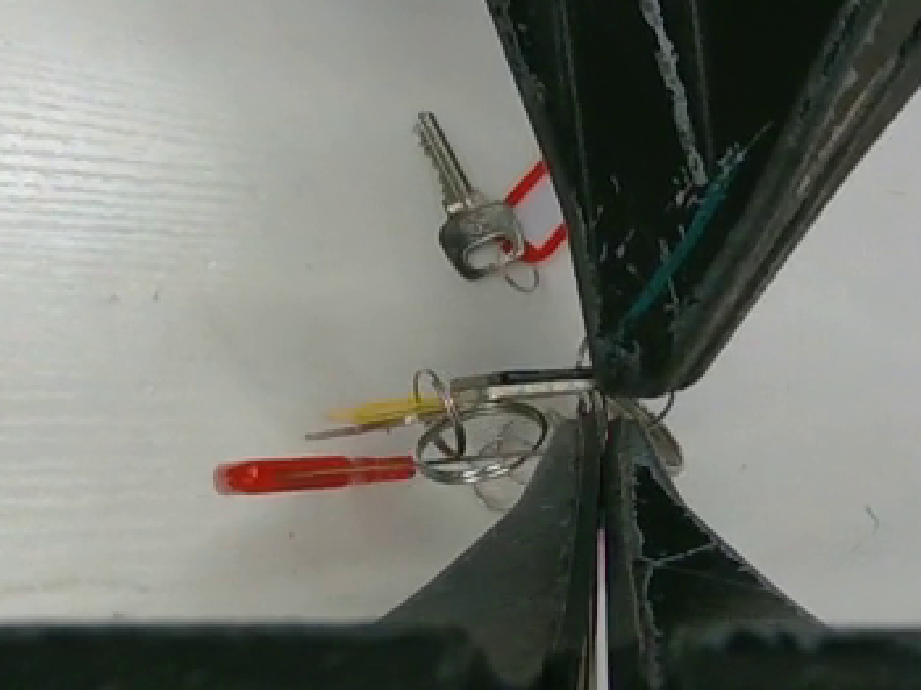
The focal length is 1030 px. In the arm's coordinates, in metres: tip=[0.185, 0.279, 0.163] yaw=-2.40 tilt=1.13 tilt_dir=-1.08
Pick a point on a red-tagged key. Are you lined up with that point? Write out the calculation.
Red-tagged key: pixel (298, 475)
Where the gripper would land if lowered straight down: (354, 470)
Error right in the picture ~ -0.015 m
Error up in the picture ~ -0.002 m
Picture right, in the arm's axes = (cos(yaw), sin(yaw)) = (cos(-2.40), sin(-2.40)) = (-0.737, -0.675)
Picture up, in the arm's axes = (-sin(yaw), cos(yaw)) = (0.675, -0.737)
Move = error right * picture right + error up * picture up = -0.015 * (-0.737, -0.675) + (-0.002) * (0.675, -0.737) = (0.010, 0.012) m
Target = tip + move = (0.185, 0.279) + (0.010, 0.012) = (0.195, 0.291) m
Length of the move = sqrt(0.010**2 + 0.012**2) = 0.016 m
Lined up (within 0.02 m)? 0.016 < 0.02, so yes
